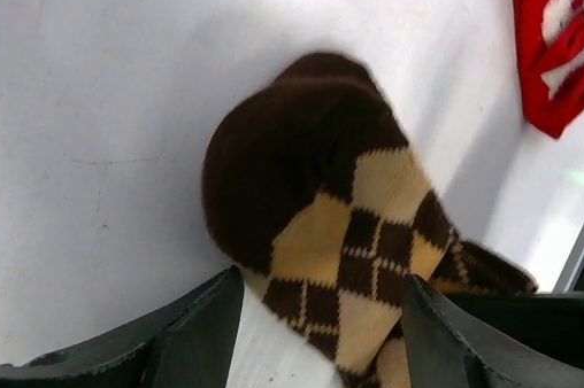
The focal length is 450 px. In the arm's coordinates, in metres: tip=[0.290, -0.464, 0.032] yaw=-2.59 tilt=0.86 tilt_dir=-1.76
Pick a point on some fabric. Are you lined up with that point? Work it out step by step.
Fabric: at (322, 204)
Where the gripper would land, going straight down: (307, 274)
Gap right in the image: about 0.003 m
Gap up in the image: about 0.025 m
Image right, in the arm's axes = (cos(yaw), sin(yaw)) = (cos(-2.59), sin(-2.59)) = (-0.852, -0.524)
Image up, in the arm's axes = (-sin(yaw), cos(yaw)) = (0.524, -0.852)
Move = gap right * image right + gap up * image up = 0.003 * (-0.852, -0.524) + 0.025 * (0.524, -0.852) = (0.011, -0.023) m
Target = tip + move = (0.290, -0.464) + (0.011, -0.023) = (0.301, -0.487) m
Distance to move = sqrt(0.011^2 + (-0.023)^2) = 0.025 m
Lined up (within 0.02 m)? 0.025 >= 0.02, so no
